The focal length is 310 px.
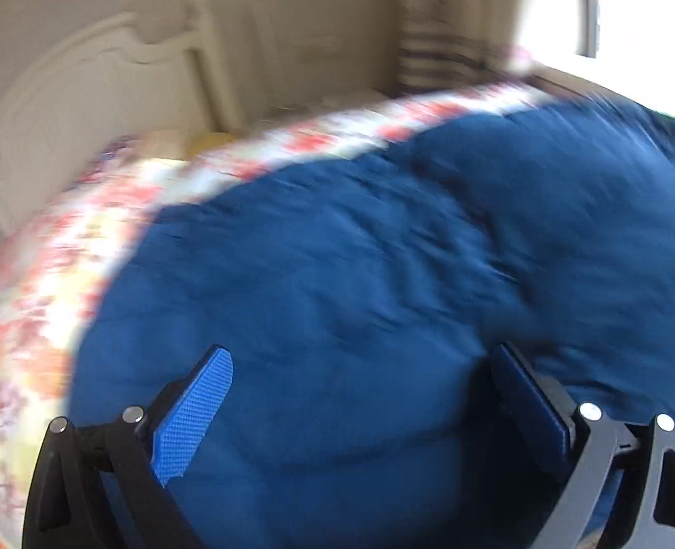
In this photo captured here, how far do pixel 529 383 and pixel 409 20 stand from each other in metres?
1.04

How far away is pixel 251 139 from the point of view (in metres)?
0.48

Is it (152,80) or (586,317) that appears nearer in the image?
(586,317)

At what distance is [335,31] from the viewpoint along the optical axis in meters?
0.90

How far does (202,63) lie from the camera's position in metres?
0.85

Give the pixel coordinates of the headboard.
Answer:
(107, 92)

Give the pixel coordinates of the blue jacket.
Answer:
(414, 307)

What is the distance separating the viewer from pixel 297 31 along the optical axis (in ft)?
2.87

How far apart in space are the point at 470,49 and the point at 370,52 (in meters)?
0.52

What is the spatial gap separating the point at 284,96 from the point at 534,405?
47.95 inches

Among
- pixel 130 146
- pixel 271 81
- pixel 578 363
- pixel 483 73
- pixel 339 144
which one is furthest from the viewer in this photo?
pixel 271 81

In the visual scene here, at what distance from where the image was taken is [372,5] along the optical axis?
84.1 cm

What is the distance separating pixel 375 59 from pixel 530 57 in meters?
0.73

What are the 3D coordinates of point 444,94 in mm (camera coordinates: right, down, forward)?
(195, -337, 494)

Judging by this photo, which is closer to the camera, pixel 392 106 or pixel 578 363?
pixel 578 363

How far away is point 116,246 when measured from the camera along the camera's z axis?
33.7 centimetres

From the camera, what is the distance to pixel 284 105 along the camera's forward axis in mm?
1055

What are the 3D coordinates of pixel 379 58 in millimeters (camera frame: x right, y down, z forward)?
(150, -835, 1004)

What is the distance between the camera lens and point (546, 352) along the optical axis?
98mm
